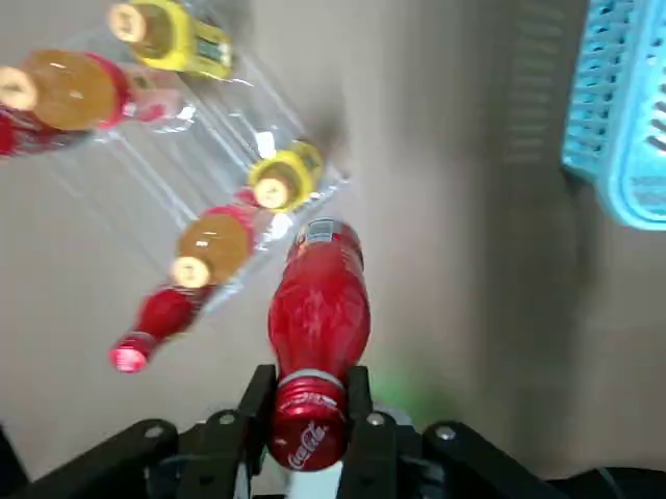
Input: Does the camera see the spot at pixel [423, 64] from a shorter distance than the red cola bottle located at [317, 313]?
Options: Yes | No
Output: No
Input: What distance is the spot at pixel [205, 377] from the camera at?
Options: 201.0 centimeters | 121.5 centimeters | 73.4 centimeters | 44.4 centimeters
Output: 73.4 centimeters
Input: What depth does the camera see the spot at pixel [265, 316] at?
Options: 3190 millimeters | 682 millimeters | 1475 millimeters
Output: 682 millimeters
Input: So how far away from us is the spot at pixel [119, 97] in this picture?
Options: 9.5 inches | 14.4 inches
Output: 14.4 inches
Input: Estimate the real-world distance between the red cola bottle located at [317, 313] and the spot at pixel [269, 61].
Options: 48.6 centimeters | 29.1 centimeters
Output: 48.6 centimeters
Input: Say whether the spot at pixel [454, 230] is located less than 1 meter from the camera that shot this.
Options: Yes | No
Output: Yes
